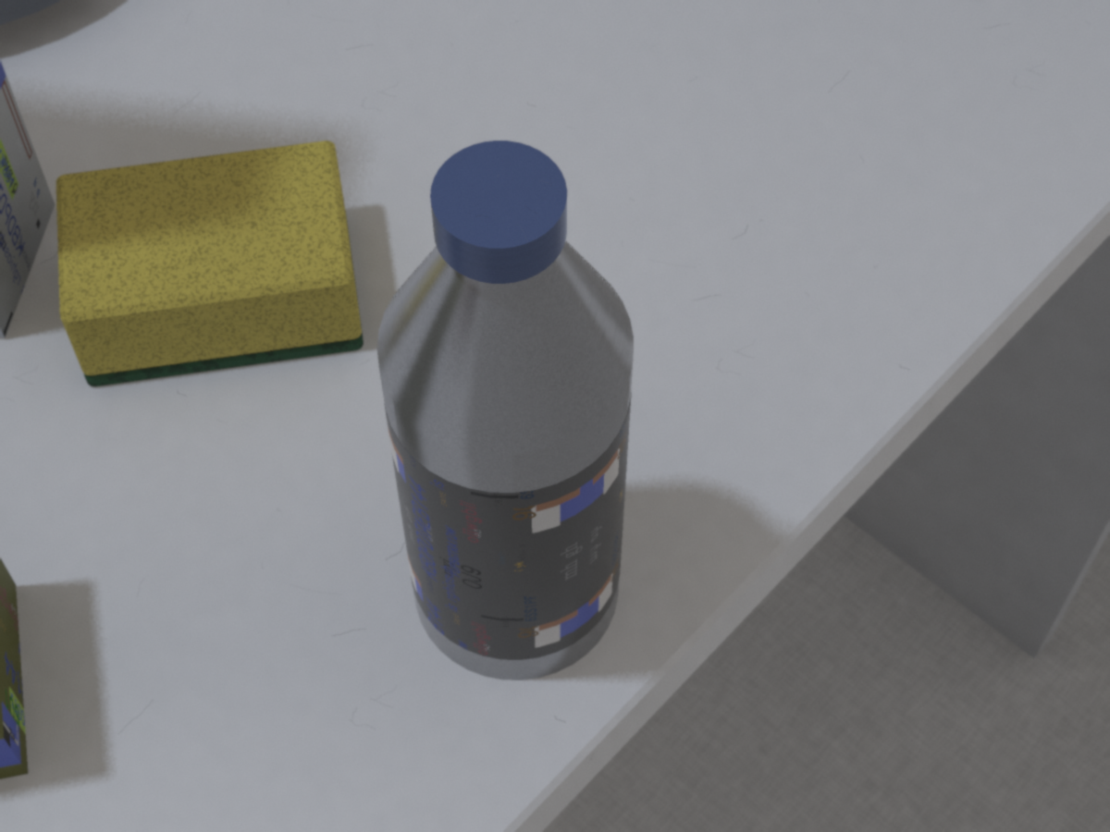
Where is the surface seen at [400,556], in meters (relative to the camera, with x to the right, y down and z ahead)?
(-0.048, 0.044, 0.571)

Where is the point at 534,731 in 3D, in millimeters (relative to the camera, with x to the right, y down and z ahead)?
(-6, 93, 540)

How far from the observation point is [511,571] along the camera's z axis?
0.49 m

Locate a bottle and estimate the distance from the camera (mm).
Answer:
(509,421), 429 mm

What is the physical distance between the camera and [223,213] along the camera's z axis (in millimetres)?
590

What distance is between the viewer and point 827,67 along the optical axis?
676 mm

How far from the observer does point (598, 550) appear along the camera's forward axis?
501 mm

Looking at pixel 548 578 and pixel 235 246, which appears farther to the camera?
pixel 235 246

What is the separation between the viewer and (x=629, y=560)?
570 mm

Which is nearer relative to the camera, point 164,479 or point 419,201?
point 164,479

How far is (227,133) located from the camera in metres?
0.66

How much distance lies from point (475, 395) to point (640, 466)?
16.9cm

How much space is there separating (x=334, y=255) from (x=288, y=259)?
1.5 centimetres

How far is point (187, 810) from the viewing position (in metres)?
0.53

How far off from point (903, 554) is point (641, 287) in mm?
814

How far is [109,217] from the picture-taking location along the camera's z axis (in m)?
0.59

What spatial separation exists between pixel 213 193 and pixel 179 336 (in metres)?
0.05

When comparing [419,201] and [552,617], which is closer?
[552,617]
